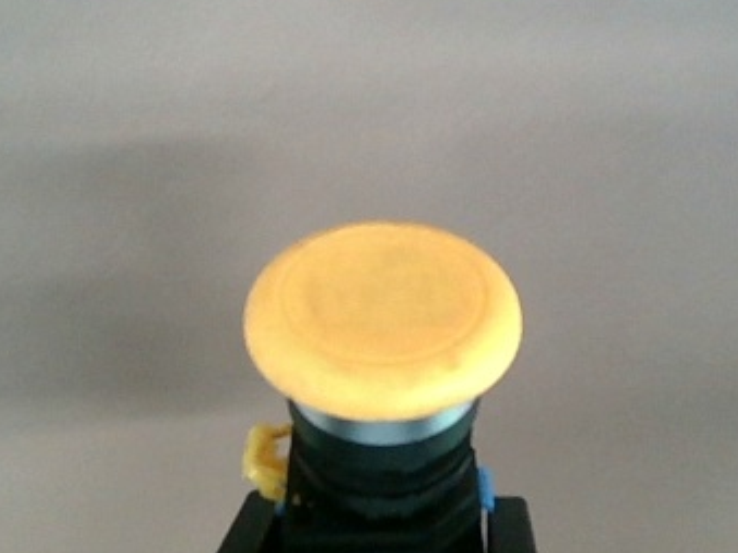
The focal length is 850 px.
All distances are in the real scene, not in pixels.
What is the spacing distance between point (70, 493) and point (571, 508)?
167mm

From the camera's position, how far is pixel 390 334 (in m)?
0.12

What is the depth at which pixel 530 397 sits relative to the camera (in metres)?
0.28

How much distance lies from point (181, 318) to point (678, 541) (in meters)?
0.20

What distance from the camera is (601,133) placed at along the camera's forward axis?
0.24 metres

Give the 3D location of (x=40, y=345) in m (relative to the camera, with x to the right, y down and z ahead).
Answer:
(-0.093, 0.019, 0.249)

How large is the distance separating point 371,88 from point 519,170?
50mm

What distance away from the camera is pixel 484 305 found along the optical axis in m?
0.12

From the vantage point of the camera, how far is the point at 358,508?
134mm

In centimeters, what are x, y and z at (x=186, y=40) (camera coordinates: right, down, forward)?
(-4.7, -6.1, 22.0)

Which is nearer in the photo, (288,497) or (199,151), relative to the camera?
(288,497)

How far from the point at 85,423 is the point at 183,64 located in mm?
113

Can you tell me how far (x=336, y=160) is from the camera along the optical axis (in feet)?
0.78

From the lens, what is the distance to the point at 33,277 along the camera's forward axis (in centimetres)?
24.1

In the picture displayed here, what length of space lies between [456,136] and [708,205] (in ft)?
0.28

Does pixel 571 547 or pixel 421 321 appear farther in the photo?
pixel 571 547

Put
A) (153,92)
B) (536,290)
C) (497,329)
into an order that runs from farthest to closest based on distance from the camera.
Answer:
1. (536,290)
2. (153,92)
3. (497,329)

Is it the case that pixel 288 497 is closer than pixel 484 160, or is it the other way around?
pixel 288 497

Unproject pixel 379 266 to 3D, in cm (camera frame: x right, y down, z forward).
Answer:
(0.2, -0.2, 12.9)

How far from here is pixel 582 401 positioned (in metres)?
0.28

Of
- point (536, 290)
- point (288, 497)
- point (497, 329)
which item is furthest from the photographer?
point (536, 290)

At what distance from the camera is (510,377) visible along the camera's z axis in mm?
273

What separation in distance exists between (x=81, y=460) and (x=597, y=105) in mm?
188
